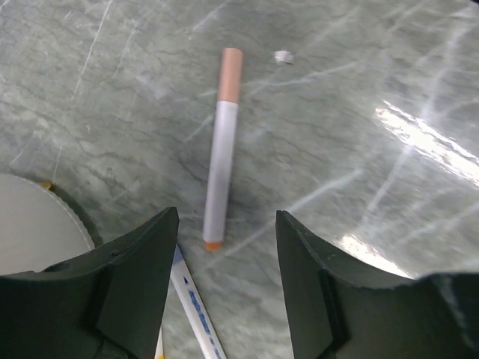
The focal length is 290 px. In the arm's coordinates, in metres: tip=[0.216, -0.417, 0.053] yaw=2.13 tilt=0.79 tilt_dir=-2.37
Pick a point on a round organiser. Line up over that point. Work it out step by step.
Round organiser: pixel (30, 224)
Where the gripper would land: (242, 202)
Gap right in the image ≈ -0.108 m
Gap up in the image ≈ -0.009 m
Image right, in the arm's axes = (cos(yaw), sin(yaw)) = (cos(2.13), sin(2.13)) = (-0.531, 0.848)
Image up, in the arm's axes = (-sin(yaw), cos(yaw)) = (-0.848, -0.531)
Move = gap right · image right + gap up · image up = -0.108 · (-0.531, 0.848) + (-0.009) · (-0.848, -0.531) = (0.065, -0.087) m
Goal = tip + move = (0.216, -0.417) + (0.065, -0.087) = (0.281, -0.504) m
Length of the move = √(0.065² + (-0.087)²) = 0.109 m
Lined up before the move (within 0.02 m)? 0.109 ≥ 0.02, so no
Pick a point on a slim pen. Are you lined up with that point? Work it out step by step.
Slim pen: pixel (222, 146)
Where the gripper would land: (242, 202)
Gap right in the image ≈ -0.012 m
Gap up in the image ≈ 0.036 m
Image right, in the arm's axes = (cos(yaw), sin(yaw)) = (cos(2.13), sin(2.13)) = (-0.531, 0.848)
Image up, in the arm's axes = (-sin(yaw), cos(yaw)) = (-0.848, -0.531)
Move = gap right · image right + gap up · image up = -0.012 · (-0.531, 0.848) + 0.036 · (-0.848, -0.531) = (-0.024, -0.029) m
Goal = tip + move = (0.216, -0.417) + (-0.024, -0.029) = (0.192, -0.446) m
Length of the move = √((-0.024)² + (-0.029)²) = 0.038 m
Lined up (within 0.02 m)? 0.038 ≥ 0.02, so no
